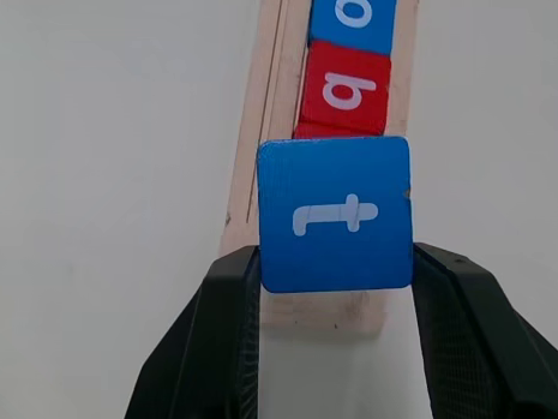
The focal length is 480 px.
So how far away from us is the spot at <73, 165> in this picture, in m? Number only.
0.172

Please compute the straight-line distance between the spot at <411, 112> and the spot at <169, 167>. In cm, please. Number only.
9.7

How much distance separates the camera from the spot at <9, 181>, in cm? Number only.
16.9

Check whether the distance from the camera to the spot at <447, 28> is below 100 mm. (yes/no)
no

